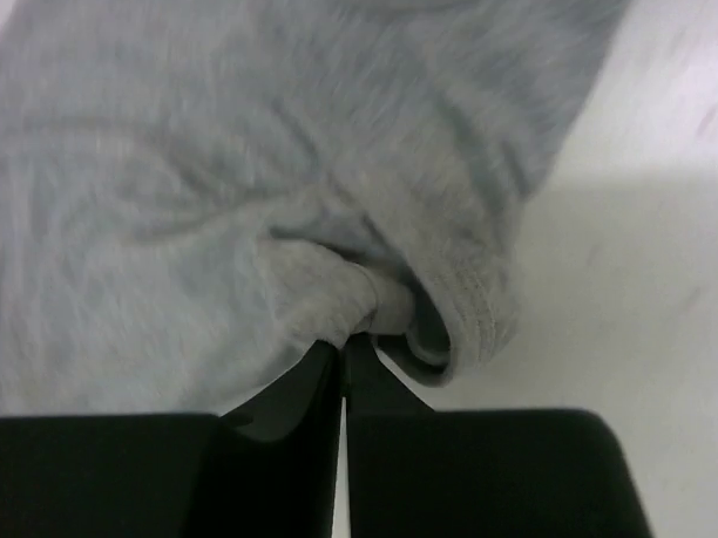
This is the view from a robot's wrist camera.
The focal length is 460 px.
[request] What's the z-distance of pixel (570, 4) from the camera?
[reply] 12.5 centimeters
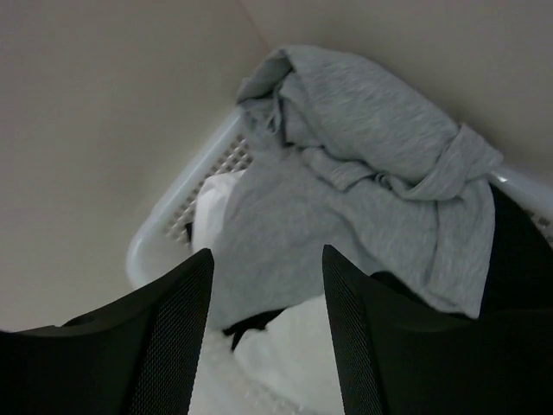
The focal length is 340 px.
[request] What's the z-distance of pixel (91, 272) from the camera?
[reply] 33.8 centimeters
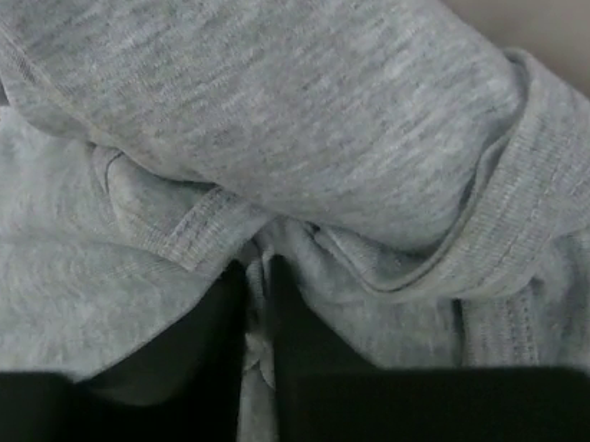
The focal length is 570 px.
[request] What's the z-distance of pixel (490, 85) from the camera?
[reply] 10.0 centimeters
